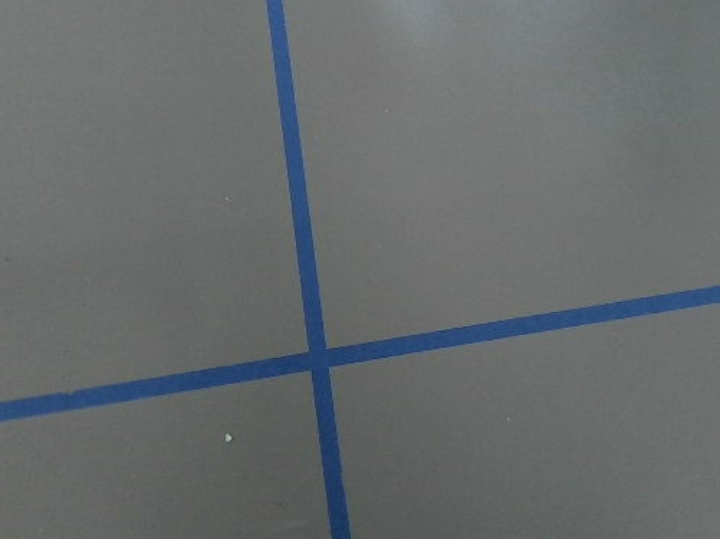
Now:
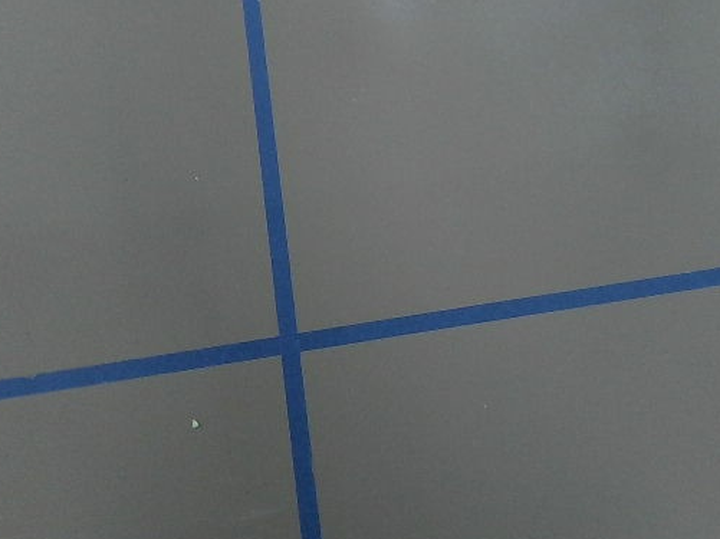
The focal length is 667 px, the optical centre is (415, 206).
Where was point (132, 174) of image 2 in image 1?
[164, 195]
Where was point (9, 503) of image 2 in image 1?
[49, 516]
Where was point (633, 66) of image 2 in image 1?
[646, 87]
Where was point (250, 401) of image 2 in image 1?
[281, 415]
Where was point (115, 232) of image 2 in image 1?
[148, 251]
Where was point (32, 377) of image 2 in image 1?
[70, 393]
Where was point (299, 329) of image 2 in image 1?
[328, 345]
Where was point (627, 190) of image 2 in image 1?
[642, 208]
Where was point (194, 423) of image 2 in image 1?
[228, 437]
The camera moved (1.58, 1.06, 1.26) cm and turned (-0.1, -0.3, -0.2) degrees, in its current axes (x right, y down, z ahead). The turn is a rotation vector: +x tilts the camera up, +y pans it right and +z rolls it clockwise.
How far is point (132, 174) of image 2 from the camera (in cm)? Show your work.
In image 1: (164, 195)
Lens distortion: small
Without the rotation = (164, 195) rotated by (0.1, 0.3, 0.2) degrees = (168, 193)
Parallax in x = 168 − 132 = 36 px
Pixels from centre = 168 − 415 = -247 px
Depth = (focal length × move right − pixels from centre × move ahead) ÷ parallax = (667 × 1.58 − (-247) × 1.26) ÷ 36 = (1053.86 − (-311.22)) ÷ 36 = 1365.08 ÷ 36 = 37.9 cm
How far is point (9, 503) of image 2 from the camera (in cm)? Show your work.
In image 1: (49, 516)
Lens distortion: small
Without the rotation = (49, 516) rotated by (0.1, 0.3, 0.2) degrees = (53, 512)
Parallax in x = 53 − 9 = 44 px
Pixels from centre = 53 − 415 = -362 px
Depth = (focal length × move right − pixels from centre × move ahead) ÷ parallax = (667 × 1.58 − (-362) × 1.26) ÷ 44 = (1053.86 − (-456.12)) ÷ 44 = 1509.98 ÷ 44 = 34.3 cm
